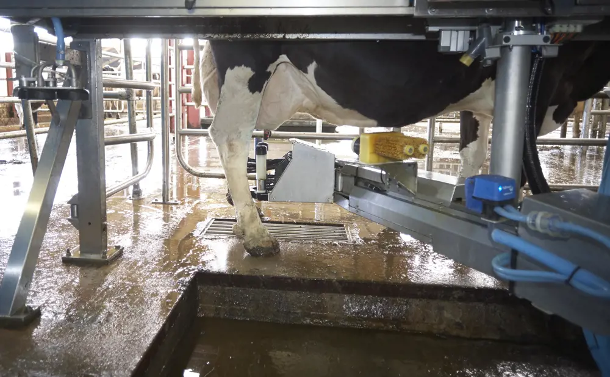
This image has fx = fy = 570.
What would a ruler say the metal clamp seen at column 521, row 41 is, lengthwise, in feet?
0.7 ft
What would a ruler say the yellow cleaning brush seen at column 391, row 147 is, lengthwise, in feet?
0.9 ft
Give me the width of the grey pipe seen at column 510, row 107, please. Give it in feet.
0.3 ft
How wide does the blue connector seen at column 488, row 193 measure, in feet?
0.4 ft
